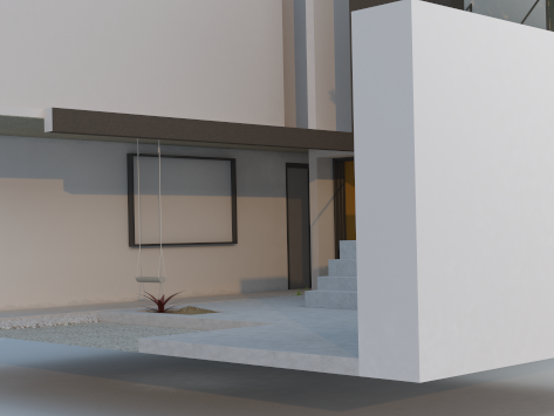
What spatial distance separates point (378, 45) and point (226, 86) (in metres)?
9.18

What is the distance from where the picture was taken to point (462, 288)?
6.67m

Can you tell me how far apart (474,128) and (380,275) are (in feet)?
3.90

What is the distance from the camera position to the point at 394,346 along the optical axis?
6.47 metres

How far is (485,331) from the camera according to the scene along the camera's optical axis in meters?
6.85

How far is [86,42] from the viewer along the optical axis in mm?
13821

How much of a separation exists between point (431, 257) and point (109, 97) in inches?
333

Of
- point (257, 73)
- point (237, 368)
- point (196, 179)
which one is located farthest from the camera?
point (257, 73)

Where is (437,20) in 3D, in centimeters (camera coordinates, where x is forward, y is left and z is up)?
(658, -101, 118)

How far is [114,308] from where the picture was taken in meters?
12.8

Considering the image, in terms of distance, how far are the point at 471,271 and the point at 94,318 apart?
5.87 meters

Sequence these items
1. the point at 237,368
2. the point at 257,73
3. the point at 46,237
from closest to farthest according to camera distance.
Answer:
the point at 237,368 < the point at 46,237 < the point at 257,73

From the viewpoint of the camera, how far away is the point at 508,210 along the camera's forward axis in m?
7.09

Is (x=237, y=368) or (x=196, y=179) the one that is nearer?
(x=237, y=368)

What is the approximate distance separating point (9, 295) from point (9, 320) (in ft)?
5.44

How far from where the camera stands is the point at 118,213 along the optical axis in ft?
46.3

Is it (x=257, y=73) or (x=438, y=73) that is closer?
(x=438, y=73)

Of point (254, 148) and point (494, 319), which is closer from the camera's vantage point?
point (494, 319)

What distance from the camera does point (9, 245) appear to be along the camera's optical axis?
12.9 m

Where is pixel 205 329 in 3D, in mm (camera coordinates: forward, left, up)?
(10202, 707, -1205)

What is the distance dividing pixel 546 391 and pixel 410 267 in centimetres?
424

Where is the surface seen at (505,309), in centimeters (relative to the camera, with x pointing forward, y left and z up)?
(702, -155, -69)

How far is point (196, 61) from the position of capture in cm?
1519
